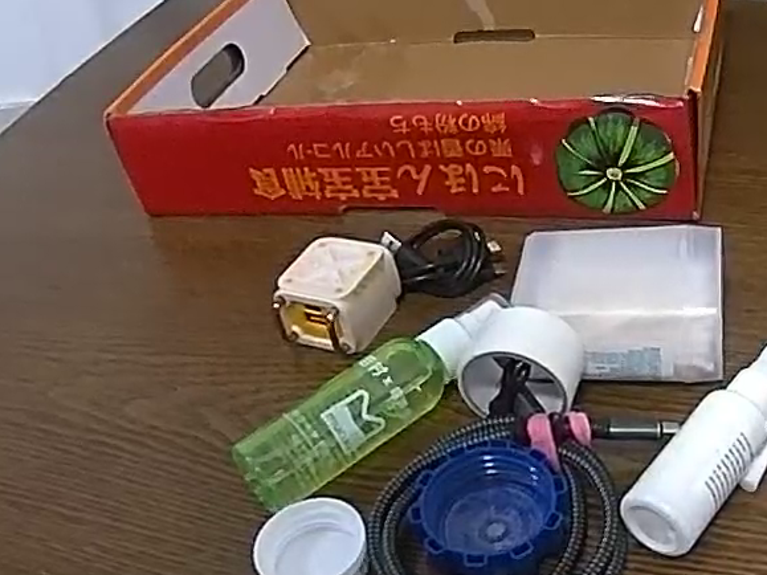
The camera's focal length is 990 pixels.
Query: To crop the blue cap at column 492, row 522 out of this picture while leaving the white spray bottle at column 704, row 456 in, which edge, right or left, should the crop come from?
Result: left
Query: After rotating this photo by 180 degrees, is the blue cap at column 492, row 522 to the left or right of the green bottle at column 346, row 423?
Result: left
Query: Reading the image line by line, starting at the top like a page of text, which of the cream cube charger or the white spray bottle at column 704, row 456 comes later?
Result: the white spray bottle
